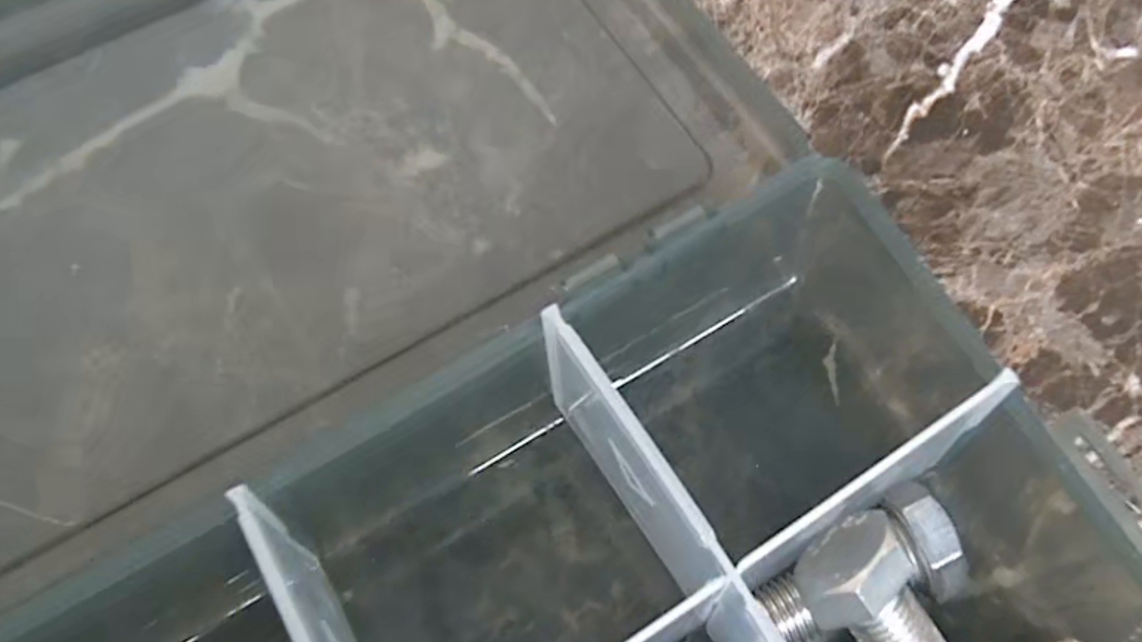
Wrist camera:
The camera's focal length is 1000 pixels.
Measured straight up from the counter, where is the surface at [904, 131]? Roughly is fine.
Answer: 0.00 m
